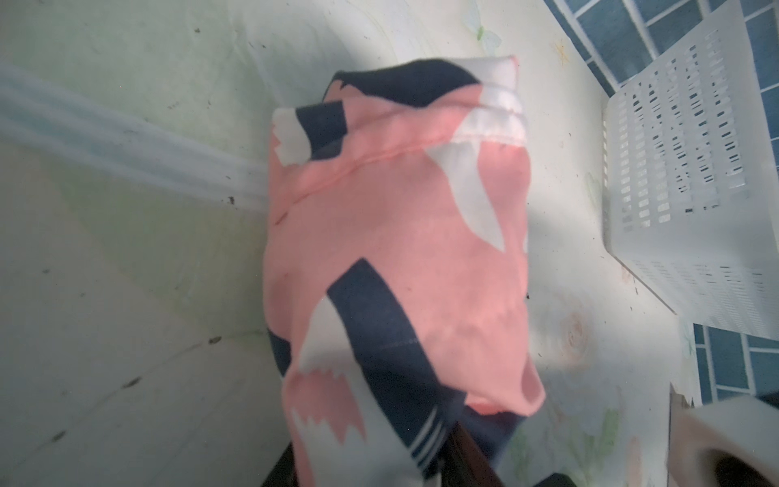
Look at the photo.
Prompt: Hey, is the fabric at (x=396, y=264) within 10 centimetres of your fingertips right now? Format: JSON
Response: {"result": true}

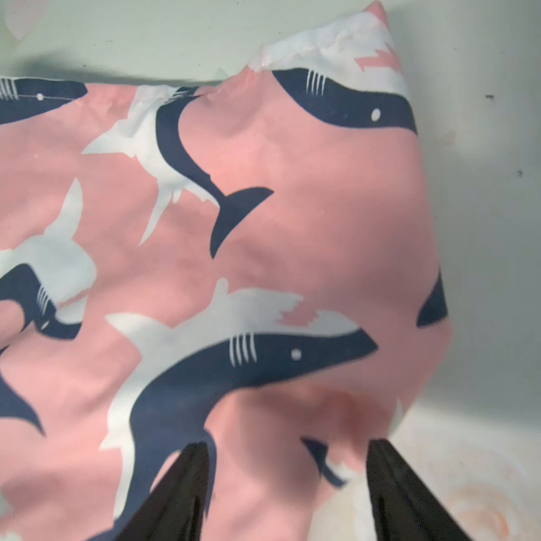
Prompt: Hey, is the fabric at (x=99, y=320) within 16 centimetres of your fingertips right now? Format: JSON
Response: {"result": true}

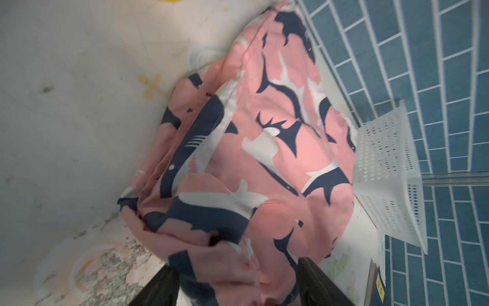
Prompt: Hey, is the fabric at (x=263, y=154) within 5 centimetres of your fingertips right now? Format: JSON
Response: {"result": false}

